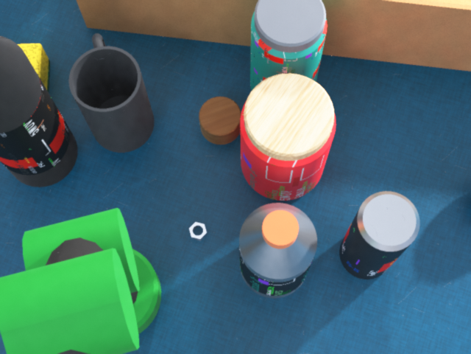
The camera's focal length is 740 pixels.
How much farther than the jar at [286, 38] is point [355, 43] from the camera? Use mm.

129 millimeters

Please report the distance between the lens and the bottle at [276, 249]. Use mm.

622 millimeters

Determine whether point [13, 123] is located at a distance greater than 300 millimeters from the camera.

yes

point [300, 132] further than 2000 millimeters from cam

no

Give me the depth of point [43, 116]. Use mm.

663 millimeters

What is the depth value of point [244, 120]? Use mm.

660 millimeters

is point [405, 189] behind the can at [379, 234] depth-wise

yes

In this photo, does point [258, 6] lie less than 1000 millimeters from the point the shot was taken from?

yes

